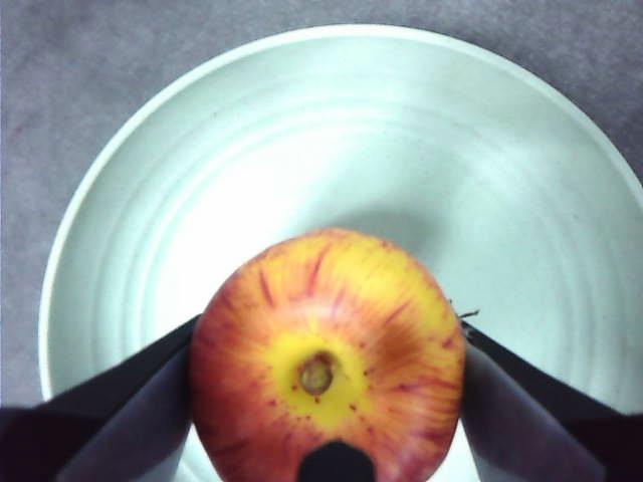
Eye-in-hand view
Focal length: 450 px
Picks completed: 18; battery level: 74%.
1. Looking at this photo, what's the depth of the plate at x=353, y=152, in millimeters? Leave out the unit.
160
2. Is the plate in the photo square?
No, the plate is round.
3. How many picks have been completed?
A total of 18 picks have been completed.
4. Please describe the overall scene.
A red and yellow apple is seen from above, positioned over a pale green plate with concentric rings. The plate rests on a grey surface, and dark gripper fingers are visible on either side of the fruit.
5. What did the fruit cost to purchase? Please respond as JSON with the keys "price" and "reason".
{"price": null, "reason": "The price cannot be determined from the photo."}
